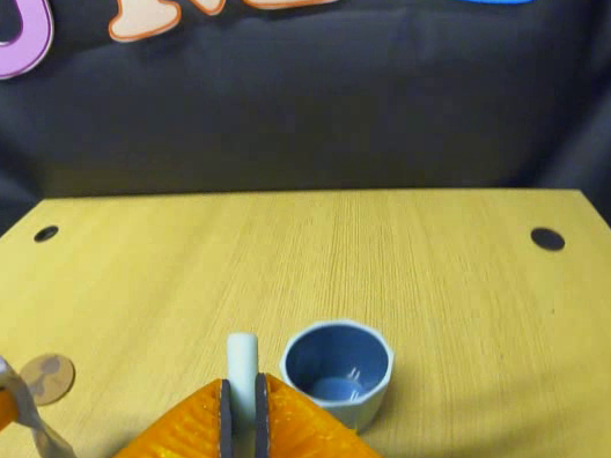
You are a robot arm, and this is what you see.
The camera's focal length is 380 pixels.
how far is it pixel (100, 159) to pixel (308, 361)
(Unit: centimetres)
~55.8cm
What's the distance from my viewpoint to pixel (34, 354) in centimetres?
~34.6cm
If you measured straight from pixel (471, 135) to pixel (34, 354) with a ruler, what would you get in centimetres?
~72.1cm
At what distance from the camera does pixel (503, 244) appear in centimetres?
~46.1cm
